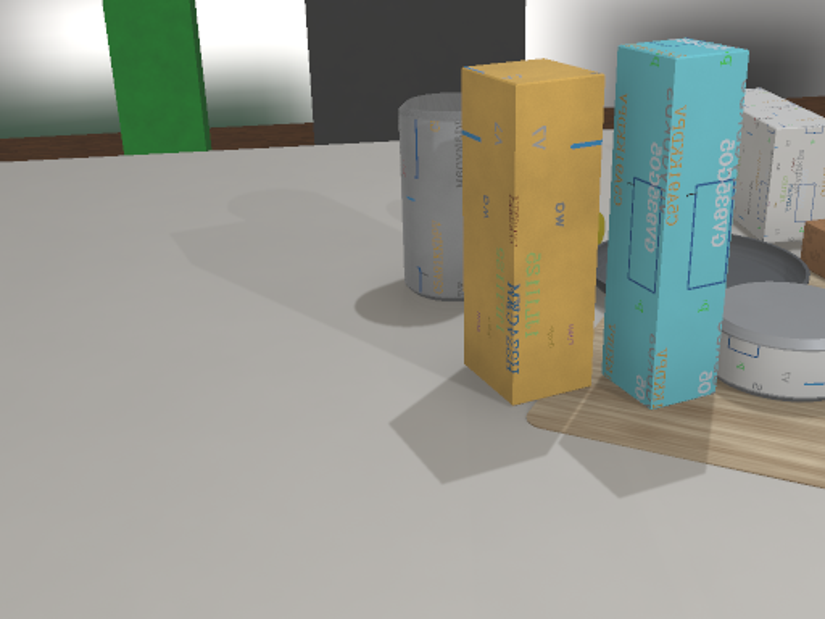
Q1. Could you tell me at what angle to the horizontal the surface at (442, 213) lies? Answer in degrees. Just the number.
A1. 90

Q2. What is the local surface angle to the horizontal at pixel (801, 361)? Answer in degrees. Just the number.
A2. 90

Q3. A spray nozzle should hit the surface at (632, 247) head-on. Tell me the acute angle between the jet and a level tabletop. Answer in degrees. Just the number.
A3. 0

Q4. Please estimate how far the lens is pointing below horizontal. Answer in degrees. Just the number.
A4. 23

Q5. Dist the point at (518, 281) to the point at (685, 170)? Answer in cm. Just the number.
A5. 9

